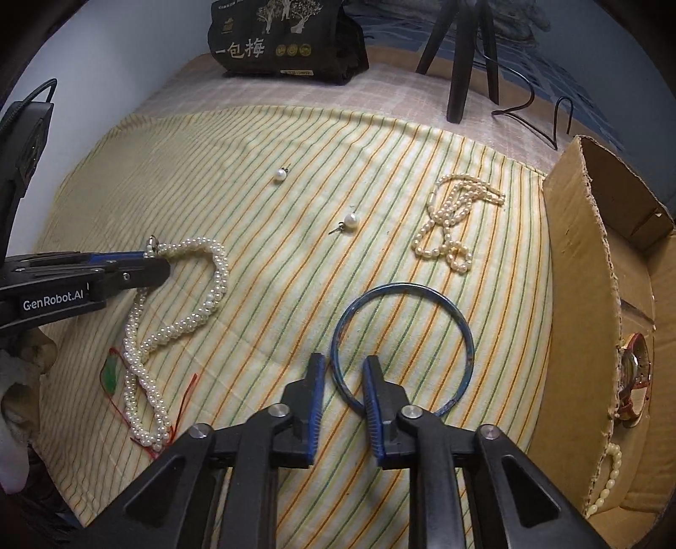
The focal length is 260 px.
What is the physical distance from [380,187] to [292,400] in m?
0.134

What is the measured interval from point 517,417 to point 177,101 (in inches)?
20.22

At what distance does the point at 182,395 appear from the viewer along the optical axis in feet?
0.385

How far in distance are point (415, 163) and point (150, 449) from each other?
10.18 inches

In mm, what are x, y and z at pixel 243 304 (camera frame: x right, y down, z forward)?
(-52, 6, 133)

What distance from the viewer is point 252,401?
0.115 metres

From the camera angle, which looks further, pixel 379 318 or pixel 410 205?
pixel 410 205

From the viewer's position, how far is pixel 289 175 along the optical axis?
0.542ft

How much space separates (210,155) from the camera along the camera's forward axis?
18.4 centimetres

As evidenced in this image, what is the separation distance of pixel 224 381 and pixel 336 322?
6.6 centimetres

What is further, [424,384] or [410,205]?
[410,205]

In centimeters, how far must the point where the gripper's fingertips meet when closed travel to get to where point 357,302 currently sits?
3.3

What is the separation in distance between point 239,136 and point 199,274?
13.6 centimetres

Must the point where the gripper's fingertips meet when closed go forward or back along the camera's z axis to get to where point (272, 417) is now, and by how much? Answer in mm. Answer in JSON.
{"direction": "back", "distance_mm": 56}

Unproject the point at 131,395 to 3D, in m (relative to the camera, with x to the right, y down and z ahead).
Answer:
(-0.133, 0.064, 0.116)

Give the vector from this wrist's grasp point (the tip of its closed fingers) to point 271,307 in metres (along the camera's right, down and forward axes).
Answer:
(-0.037, -0.030, 0.003)

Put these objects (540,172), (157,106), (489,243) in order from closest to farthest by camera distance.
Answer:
(489,243) → (540,172) → (157,106)

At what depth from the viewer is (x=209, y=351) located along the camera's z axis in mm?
125

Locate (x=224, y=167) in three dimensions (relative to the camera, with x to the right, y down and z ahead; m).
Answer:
(-0.092, -0.101, 0.176)

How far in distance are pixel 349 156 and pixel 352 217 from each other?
59mm

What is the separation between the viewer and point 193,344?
127 millimetres

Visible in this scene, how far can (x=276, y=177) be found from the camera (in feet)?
0.534

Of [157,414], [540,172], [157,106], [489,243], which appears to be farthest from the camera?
[157,106]

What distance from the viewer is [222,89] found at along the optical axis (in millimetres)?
243

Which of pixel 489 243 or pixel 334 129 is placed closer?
pixel 489 243

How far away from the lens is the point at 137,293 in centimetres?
14.2

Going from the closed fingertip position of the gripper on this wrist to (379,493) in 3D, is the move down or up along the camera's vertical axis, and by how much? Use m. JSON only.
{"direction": "down", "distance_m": 0.058}
